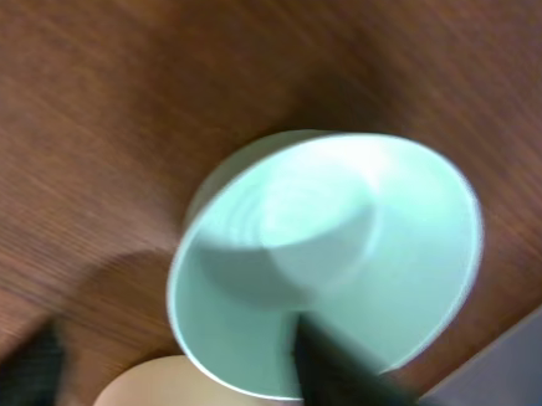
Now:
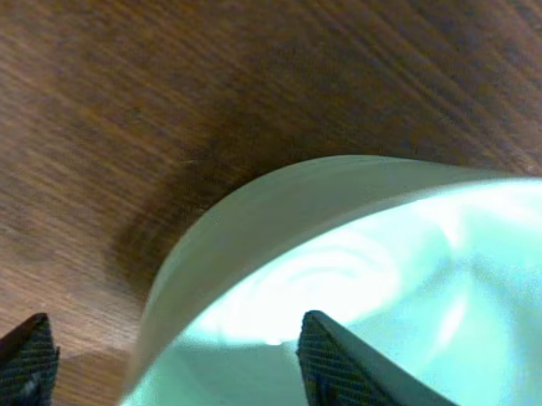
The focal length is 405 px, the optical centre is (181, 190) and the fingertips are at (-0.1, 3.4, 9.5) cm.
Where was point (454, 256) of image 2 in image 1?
[377, 198]
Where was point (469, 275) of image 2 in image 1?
[386, 210]
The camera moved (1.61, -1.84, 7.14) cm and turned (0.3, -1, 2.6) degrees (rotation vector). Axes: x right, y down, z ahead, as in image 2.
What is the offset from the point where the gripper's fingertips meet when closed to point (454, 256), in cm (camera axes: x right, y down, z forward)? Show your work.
In image 1: (377, 198)
Lens distortion: small
Corrected for the turn = (377, 198) rotated by (-0.3, 1, -2.6) degrees = (386, 191)
Shift in x = 386 − 454 = -68 px
Pixels from centre = 386 − 181 = 205 px
Depth = (focal length × move right − pixels from centre × move ahead) / shift = (405 × 1.61 − 205 × 7.14) / (-68) = (652.05 − 1463.7) / (-68) = -811.65 / (-68) = 11.9 cm
Right of the camera = (x − centre x) × depth / focal length = (454 − 181) × 11.9 / 405 = 8.0 cm
Down from the camera = (y − centre y) × depth / focal length = (256 − 190) × 11.9 / 405 = 1.9 cm
Offset = (right, down, depth) − fingertips = (8.0, 1.9, 11.9) − (-0.1, 3.4, 9.5) = (8.1, -1.5, 2.4) cm
Would closing now pinch that exact spot? no
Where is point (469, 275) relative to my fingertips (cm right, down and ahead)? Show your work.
In image 1: (386, 210)
Lens distortion: small
Corrected for the turn = (386, 210) rotated by (-0.3, 1, -2.6) degrees = (396, 203)
Shift in x = 396 − 469 = -73 px
Pixels from centre = 396 − 181 = 215 px
Depth = (focal length × move right − pixels from centre × move ahead) / shift = (405 × 1.61 − 215 × 7.14) / (-73) = (652.05 − 1535.1) / (-73) = -883.05 / (-73) = 12.1 cm
Right of the camera = (x − centre x) × depth / focal length = (469 − 181) × 12.1 / 405 = 8.6 cm
Down from the camera = (y − centre y) × depth / focal length = (275 − 190) × 12.1 / 405 = 2.5 cm
Offset = (right, down, depth) − fingertips = (8.6, 2.5, 12.1) − (-0.1, 3.4, 9.5) = (8.7, -0.9, 2.6) cm
Would closing now pinch that exact spot? no
